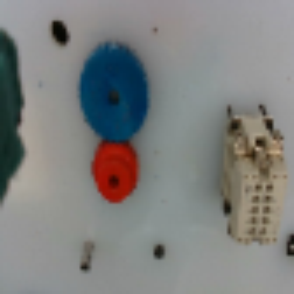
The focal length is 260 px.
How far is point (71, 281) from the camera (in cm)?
41.2
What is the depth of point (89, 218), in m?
0.364
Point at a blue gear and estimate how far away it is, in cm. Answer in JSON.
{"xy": [113, 85], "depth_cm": 27.5}
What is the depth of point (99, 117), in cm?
29.0
